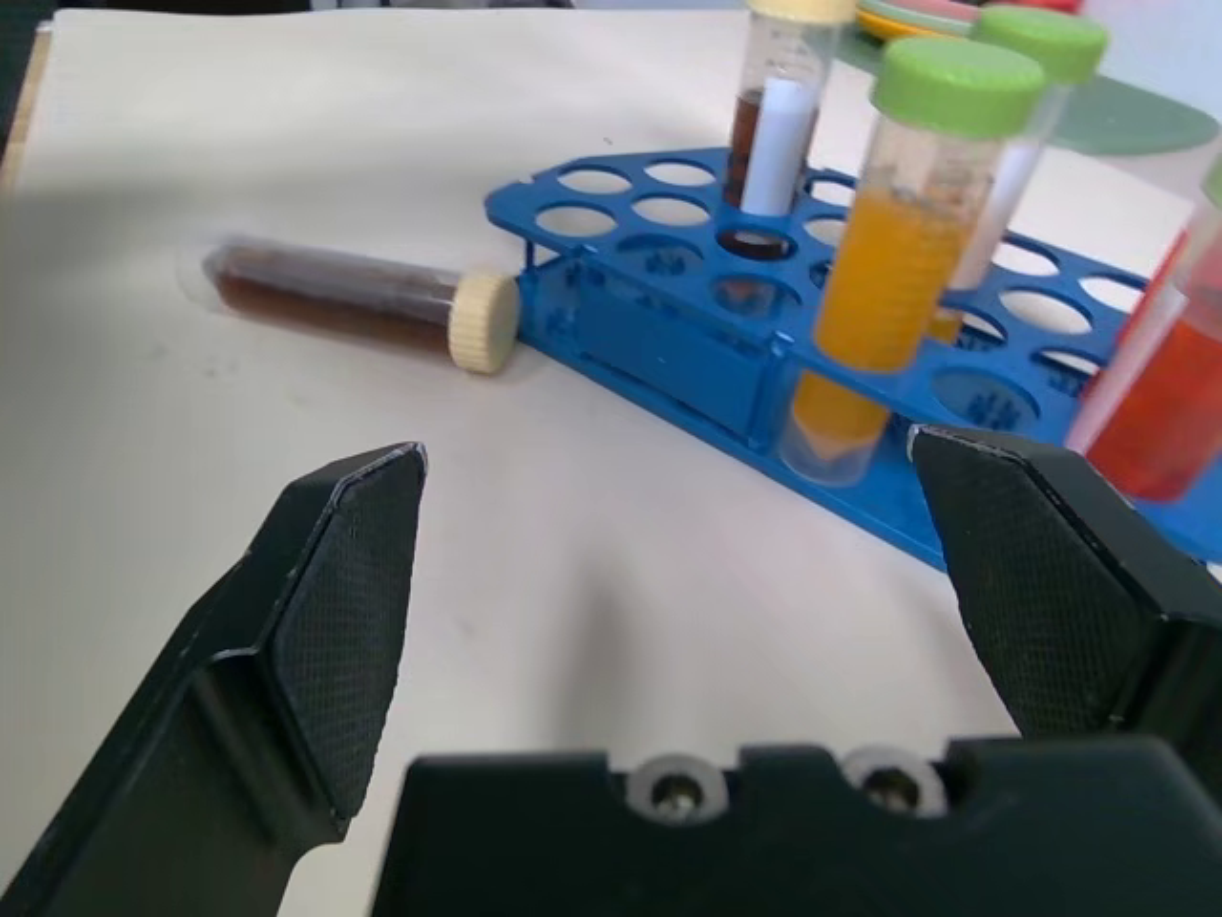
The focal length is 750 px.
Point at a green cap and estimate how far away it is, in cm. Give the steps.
Position in the image: (957, 86)
Opposite edges: (882, 70), (1033, 104)
Size in the image = sqrt((1033 - 882)^2 + (104 - 70)^2) = 155 px
True size ≈ 3.1 cm
Depth = focal length * true size / size in the image = 750 * 3.1 / 155 = 15.0 cm
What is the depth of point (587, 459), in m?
0.23
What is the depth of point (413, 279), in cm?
24.3
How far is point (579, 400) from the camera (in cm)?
25.5
